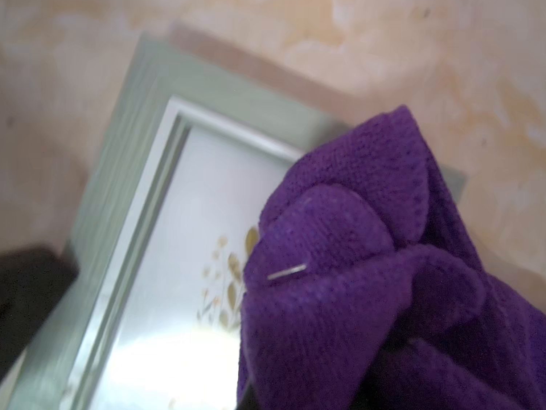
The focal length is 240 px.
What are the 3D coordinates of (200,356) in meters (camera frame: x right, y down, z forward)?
(-0.033, 0.065, 0.118)

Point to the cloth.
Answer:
(362, 285)

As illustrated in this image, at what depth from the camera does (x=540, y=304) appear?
11.1 cm

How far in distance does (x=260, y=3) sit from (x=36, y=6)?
0.343 feet

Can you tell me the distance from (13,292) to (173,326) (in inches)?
2.22

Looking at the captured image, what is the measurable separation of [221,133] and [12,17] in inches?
4.37

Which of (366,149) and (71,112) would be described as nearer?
(366,149)

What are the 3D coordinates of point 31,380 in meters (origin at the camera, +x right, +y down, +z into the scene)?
(-0.106, 0.073, 0.122)

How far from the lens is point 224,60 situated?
116mm

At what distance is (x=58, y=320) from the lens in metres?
0.121

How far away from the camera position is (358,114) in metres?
0.112

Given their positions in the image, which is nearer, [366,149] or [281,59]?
[366,149]

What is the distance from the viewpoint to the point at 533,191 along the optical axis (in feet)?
0.359

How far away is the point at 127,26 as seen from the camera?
0.120m

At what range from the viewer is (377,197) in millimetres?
68

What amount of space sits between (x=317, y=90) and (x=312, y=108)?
0.010m

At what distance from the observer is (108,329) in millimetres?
121
